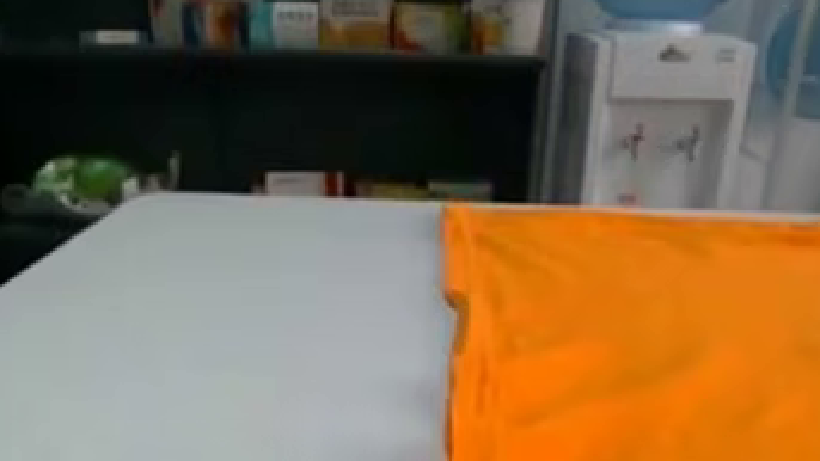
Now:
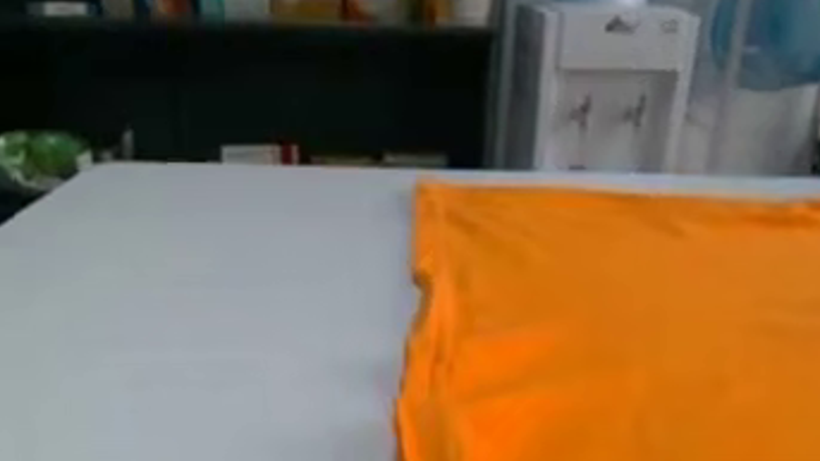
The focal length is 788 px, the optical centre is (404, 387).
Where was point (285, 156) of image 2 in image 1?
[330, 184]
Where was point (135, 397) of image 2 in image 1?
[174, 458]
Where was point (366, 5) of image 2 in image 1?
[415, 34]
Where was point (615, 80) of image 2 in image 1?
[668, 109]
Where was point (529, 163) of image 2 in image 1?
[577, 193]
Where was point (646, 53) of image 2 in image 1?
[701, 83]
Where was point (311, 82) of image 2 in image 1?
[358, 110]
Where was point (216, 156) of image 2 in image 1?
[261, 183]
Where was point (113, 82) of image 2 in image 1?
[161, 109]
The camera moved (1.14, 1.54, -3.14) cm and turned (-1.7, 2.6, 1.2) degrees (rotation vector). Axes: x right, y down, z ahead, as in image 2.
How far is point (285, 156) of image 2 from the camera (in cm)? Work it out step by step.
Same point in image 1: (330, 184)
Lens distortion: small
Corrected for the turn = (330, 184) rotated by (1.7, -2.6, -1.2) degrees = (288, 160)
Disparity in y = 160 − 156 = 4 px, too small to triangulate
Estimated depth ≈ 181.5 cm
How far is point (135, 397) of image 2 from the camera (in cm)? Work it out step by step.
Same point in image 1: (174, 458)
Lens distortion: small
Corrected for the turn = (174, 458) rotated by (1.7, -2.6, -1.2) degrees = (137, 441)
Disparity in y = 441 − 397 = 44 px
Pixels from centre = 441 − 387 = 54 px
Depth = (focal length × move down − pixels from centre × move ahead) ÷ disparity = (788 × 1.54 − 54 × (-3.14)) ÷ 44 = (1213.52 − (-169.56)) ÷ 44 = 1383.08 ÷ 44 = 31.4 cm
